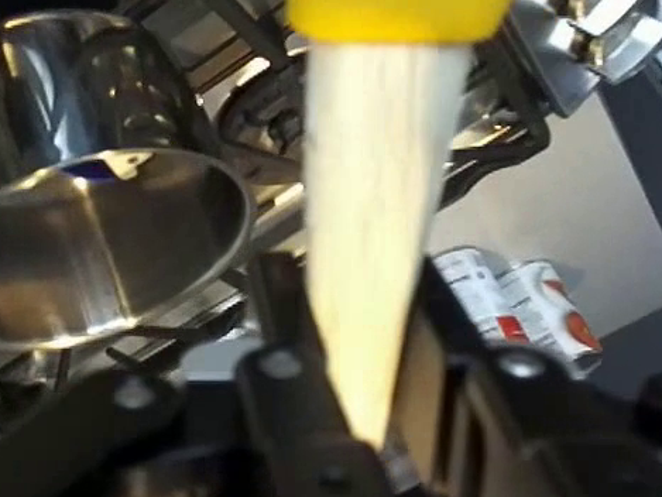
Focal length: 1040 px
[INFO] the spot at pixel <546, 494> depth value: 10.2 centimeters
[INFO] 3D distance between the spot at pixel <546, 494> and the spot at pixel <27, 479>: 5.0 centimeters
[INFO] the spot at pixel <27, 479>-the spot at pixel <494, 366> closer to camera: The spot at pixel <27, 479>
[INFO] the spot at pixel <112, 137> camera distance: 46.3 centimeters
